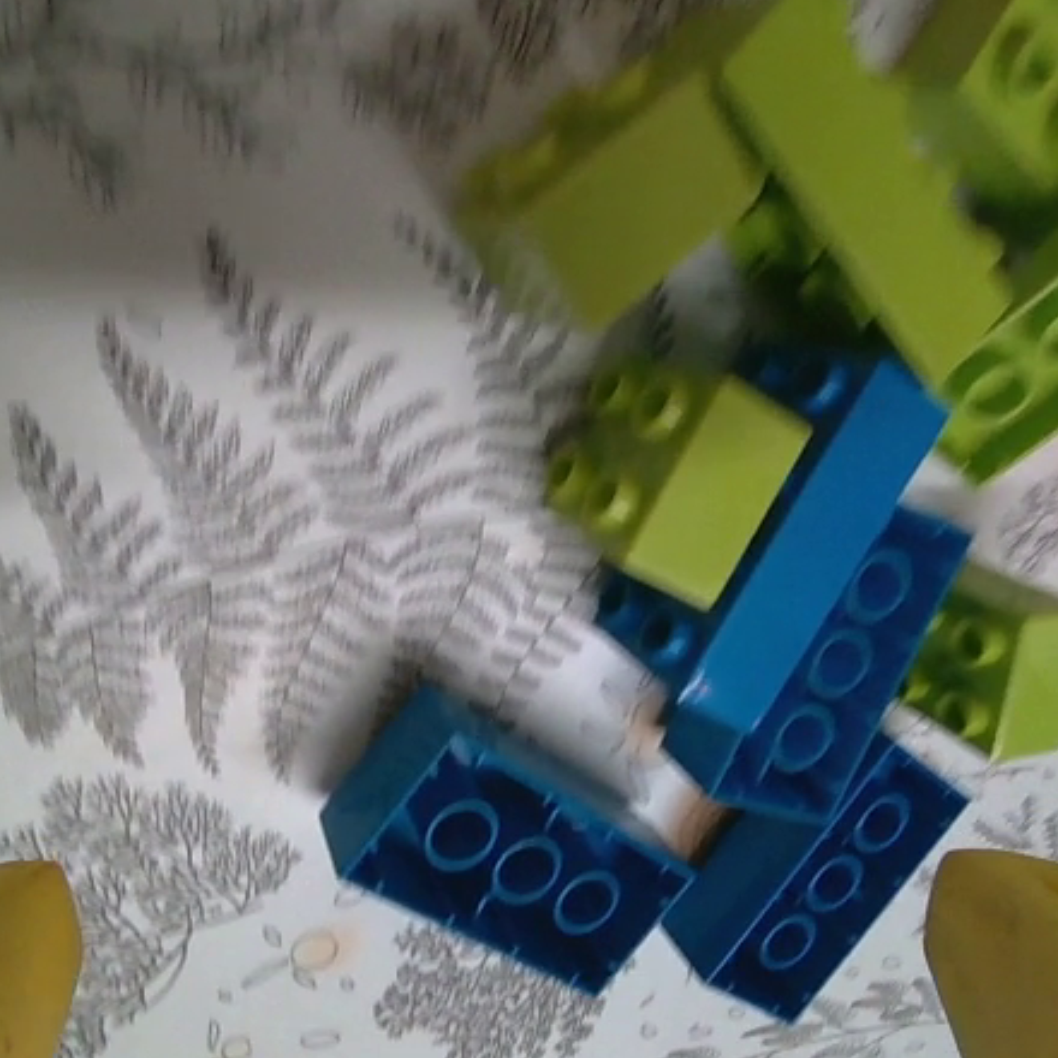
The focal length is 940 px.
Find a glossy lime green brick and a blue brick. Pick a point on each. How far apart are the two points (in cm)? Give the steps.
Glossy lime green brick: at (672, 479), depth ≈ 14.0 cm
Blue brick: at (869, 409), depth ≈ 14.8 cm
Offset across the image ≈ 3.5 cm
Depth offset = 14.8 - 14.0 = 0.8 cm
Total distance = √(offset across the image² + depth offset²) = √(3.5² + 0.8²) = 3.6 cm
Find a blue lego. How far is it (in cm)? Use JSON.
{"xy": [458, 823], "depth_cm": 16.3}
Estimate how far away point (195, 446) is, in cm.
14.6
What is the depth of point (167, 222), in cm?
13.5
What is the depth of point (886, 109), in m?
0.132
